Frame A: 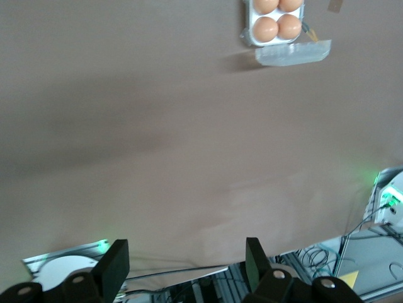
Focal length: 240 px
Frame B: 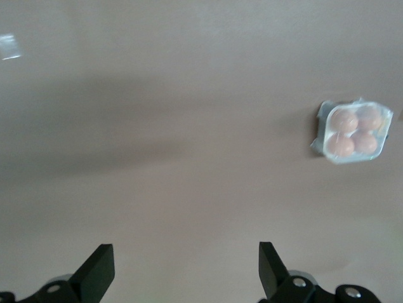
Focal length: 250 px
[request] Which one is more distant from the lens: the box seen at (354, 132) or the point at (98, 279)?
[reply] The box seen at (354, 132)
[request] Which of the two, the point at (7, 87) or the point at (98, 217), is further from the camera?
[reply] The point at (98, 217)
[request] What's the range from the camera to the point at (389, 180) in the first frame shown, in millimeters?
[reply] About 801 millimeters
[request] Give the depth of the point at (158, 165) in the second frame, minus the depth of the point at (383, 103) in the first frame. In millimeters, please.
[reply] -195 millimeters
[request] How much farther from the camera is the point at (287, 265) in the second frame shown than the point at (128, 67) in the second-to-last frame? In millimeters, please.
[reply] 152 millimeters
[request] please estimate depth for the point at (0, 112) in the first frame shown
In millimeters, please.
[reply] About 423 millimeters
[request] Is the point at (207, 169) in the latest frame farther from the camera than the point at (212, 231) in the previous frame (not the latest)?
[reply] No
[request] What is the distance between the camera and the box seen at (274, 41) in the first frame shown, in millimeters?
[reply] About 447 millimeters
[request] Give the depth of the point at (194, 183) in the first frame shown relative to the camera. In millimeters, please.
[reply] About 601 millimeters
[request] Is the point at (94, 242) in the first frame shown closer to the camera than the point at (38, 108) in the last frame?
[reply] No
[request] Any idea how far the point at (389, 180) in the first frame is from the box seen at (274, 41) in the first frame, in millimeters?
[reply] About 668 millimeters
